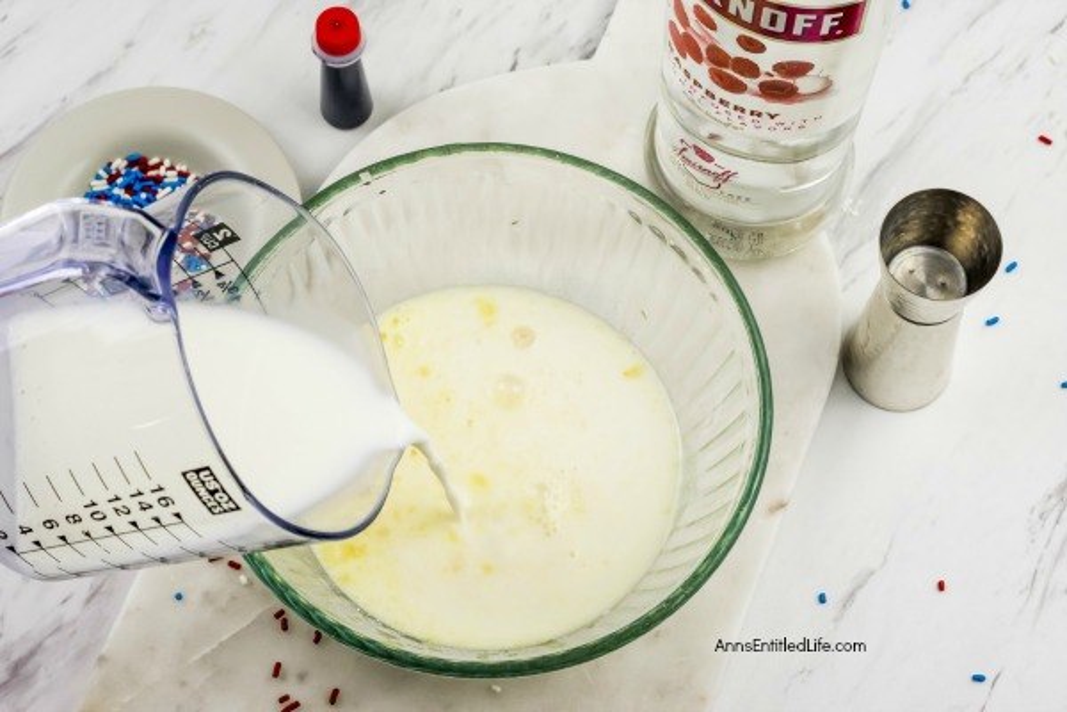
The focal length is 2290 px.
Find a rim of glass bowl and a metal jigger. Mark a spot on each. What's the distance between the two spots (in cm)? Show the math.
Rim of glass bowl: at (683, 586), depth ≈ 88.2 cm
Metal jigger: at (920, 298), depth ≈ 90.8 cm
Gap across the image ≈ 14.7 cm
Depth gap = 90.8 − 88.2 = 2.6 cm
Distance = √(gap across the image² + depth gap²) = √(14.7² + 2.6²) = 14.9 cm
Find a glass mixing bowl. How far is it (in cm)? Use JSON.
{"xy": [598, 276], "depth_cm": 99.0}
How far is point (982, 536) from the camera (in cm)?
98.3
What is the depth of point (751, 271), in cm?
100.1
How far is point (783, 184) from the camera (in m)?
0.983
